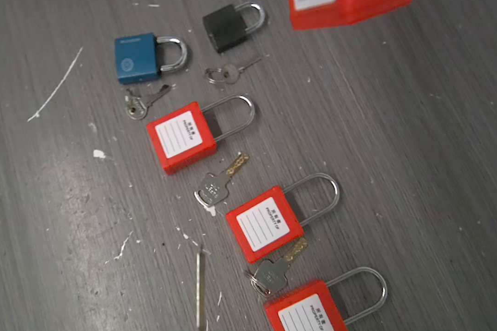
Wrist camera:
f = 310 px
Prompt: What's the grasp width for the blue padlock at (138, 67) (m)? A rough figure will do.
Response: Just about 0.04 m.

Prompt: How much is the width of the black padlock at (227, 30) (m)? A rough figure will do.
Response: Roughly 0.03 m.

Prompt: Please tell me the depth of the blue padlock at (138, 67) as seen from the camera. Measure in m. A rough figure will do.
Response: It's roughly 0.26 m from the lens.

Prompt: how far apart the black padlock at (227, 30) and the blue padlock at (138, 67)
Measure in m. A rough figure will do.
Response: About 0.08 m.

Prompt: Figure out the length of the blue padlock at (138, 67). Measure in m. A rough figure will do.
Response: Roughly 0.06 m at its longest.

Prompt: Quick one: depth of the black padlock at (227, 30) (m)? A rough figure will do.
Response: The black padlock at (227, 30) sits about 0.27 m away.

